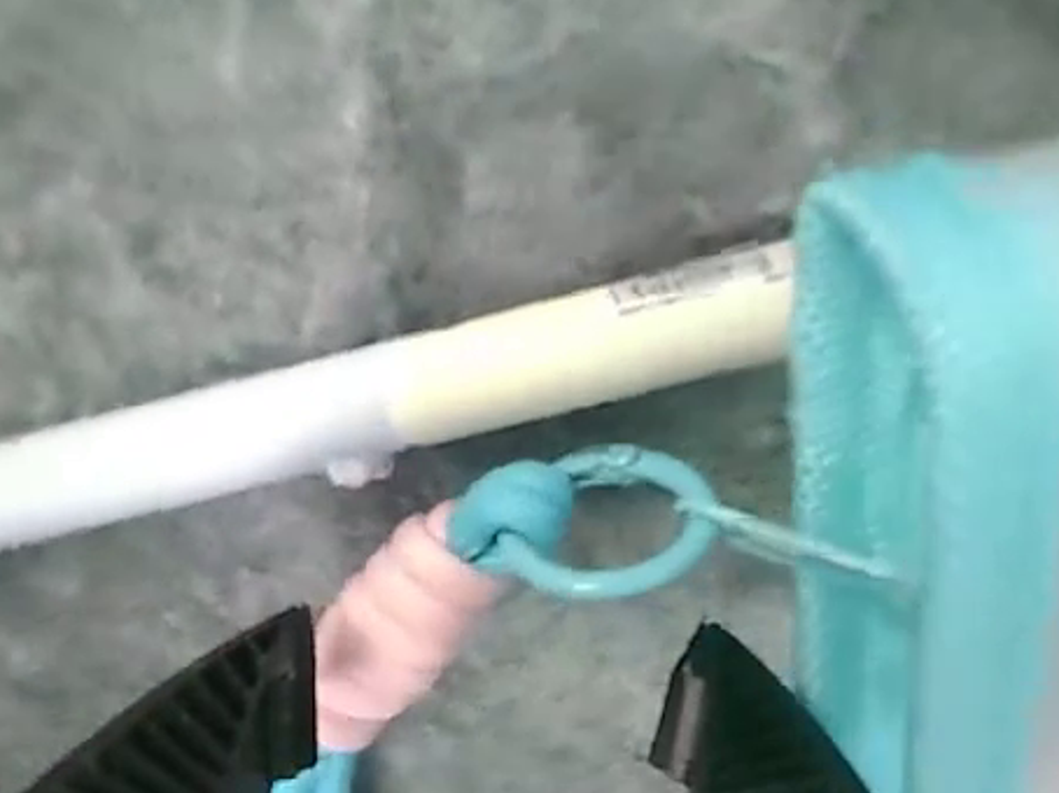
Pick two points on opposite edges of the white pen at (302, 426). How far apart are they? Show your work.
True size ≈ 1.2 cm
Edges: (287, 366), (315, 473)
Size in pixels = √((315 - 287)² + (473 - 366)²) = 111 px
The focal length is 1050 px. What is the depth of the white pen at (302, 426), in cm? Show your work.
Distance = focal length × true size / size in pixels = 1050 × 1.2 / 111 = 11.4 cm
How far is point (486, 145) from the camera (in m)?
0.11
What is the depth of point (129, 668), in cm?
14.0
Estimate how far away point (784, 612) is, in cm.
13.4
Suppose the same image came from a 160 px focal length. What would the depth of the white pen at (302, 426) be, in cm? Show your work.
Distance = focal length × true size / size in pixels = 160 × 1.2 / 111 = 1.7 cm
